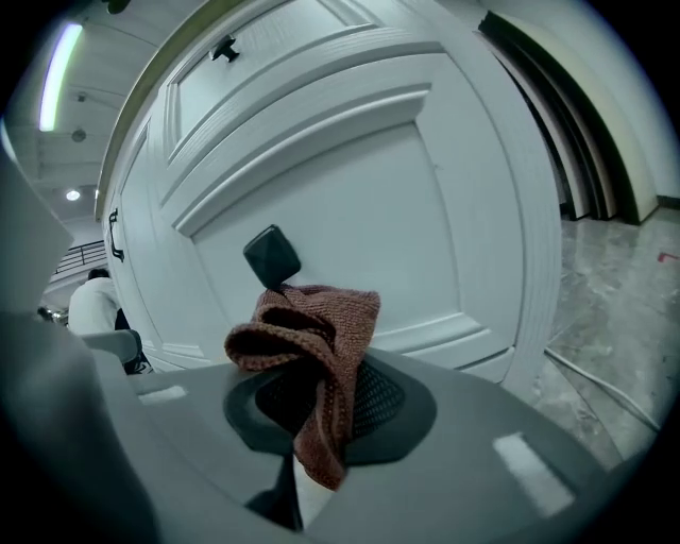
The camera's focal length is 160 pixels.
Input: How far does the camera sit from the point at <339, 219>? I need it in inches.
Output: Roughly 3.6 inches from the viewpoint.
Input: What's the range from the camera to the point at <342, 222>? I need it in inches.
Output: Roughly 3.6 inches from the viewpoint.
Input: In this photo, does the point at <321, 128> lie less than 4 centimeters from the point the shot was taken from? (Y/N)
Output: N.
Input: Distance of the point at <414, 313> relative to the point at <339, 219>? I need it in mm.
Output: 77 millimeters or so.
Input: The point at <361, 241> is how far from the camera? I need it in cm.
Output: 9.2 centimeters from the camera.
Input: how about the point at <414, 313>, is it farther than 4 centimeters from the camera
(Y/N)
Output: Y.
